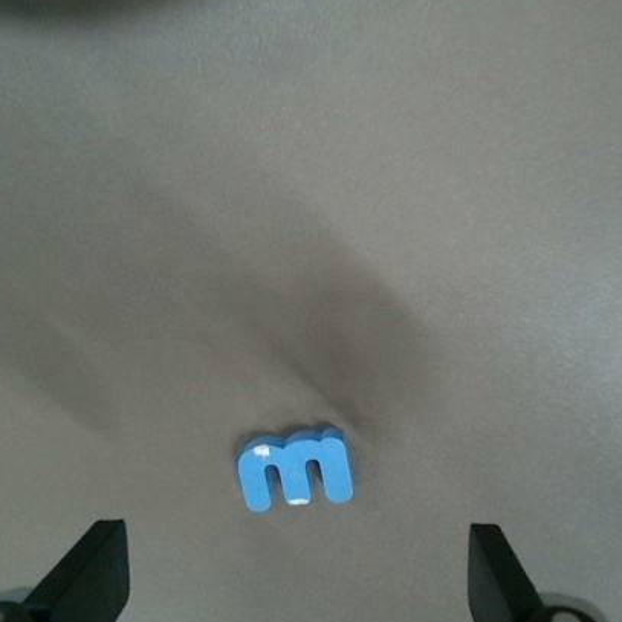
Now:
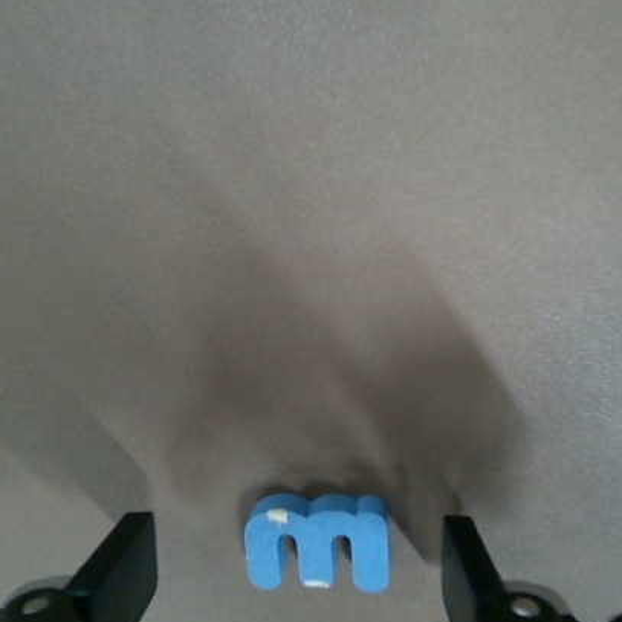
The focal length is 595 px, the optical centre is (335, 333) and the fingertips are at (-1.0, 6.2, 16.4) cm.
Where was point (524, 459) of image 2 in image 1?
[443, 381]
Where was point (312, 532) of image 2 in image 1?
[289, 460]
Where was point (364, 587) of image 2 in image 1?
[335, 499]
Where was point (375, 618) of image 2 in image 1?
[349, 526]
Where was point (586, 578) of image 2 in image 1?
[505, 471]
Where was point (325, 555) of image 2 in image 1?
[301, 477]
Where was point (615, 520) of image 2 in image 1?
[518, 422]
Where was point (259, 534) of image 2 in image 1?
[249, 467]
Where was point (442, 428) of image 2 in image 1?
[376, 366]
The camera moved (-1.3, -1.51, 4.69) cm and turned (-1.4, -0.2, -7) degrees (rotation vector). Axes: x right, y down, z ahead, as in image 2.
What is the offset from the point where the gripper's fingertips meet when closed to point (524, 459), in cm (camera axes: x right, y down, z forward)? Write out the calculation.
In image 1: (443, 381)
Lens distortion: small
Corrected for the turn = (443, 381) rotated by (1.4, 0.2, 7) degrees = (439, 379)
Disparity in x = 439 - 524 = -85 px
Pixels from centre = 439 - 335 = 104 px
Depth = (focal length · move right - pixels from centre · move ahead) / disparity = (595 · (-1.3) - 104 · 4.69) / (-85) = (-773.5 - 487.76) / (-85) = -1261.26 / (-85) = 14.8 cm
Right of the camera = (x - centre x) · depth / focal length = (524 - 335) · 14.8 / 595 = 4.7 cm
Down from the camera = (y - centre y) · depth / focal length = (459 - 333) · 14.8 / 595 = 3.1 cm
Offset = (right, down, depth) - fingertips = (4.7, 3.1, 14.8) - (-1.0, 6.2, 16.4) = (5.7, -3.1, -1.6) cm
Is that point where the fingertips would close? no
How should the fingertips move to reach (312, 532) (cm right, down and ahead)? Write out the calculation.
In image 1: (289, 460)
Lens distortion: small
Corrected for the turn = (289, 460) rotated by (1.4, 0.2, 7) degrees = (277, 438)
Disparity in y = 438 - 532 = -94 px
Pixels from centre = 438 - 333 = 105 px
Depth = (focal length · move down - pixels from centre · move ahead) / disparity = (595 · (-1.51) - 105 · 4.69) / (-94) = (-898.45 - 492.45) / (-94) = -1390.9 / (-94) = 14.8 cm
Right of the camera = (x - centre x) · depth / focal length = (312 - 335) · 14.8 / 595 = -0.6 cm
Down from the camera = (y - centre y) · depth / focal length = (532 - 333) · 14.8 / 595 = 4.9 cm
Offset = (right, down, depth) - fingertips = (-0.6, 4.9, 14.8) - (-1.0, 6.2, 16.4) = (0.4, -1.3, -1.6) cm
Is that point where the fingertips would close? maybe
